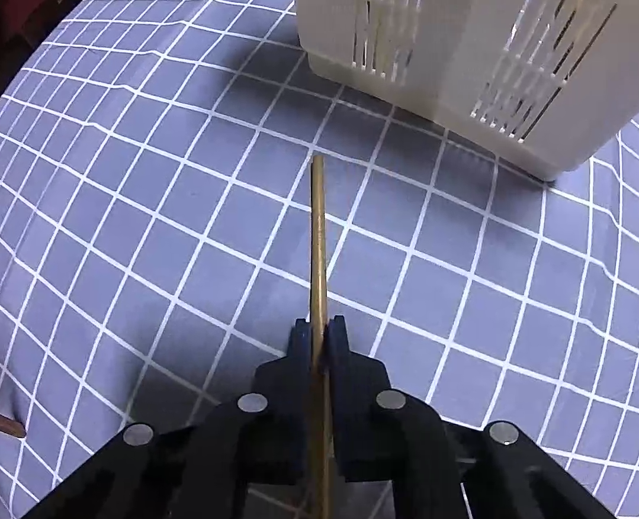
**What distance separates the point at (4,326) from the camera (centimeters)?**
13.7 cm

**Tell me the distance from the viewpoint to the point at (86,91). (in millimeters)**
171 mm

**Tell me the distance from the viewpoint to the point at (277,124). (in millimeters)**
156 mm

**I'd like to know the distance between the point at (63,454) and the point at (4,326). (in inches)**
2.9 in

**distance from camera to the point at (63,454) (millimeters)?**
121 mm

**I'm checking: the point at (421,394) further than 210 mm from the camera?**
no

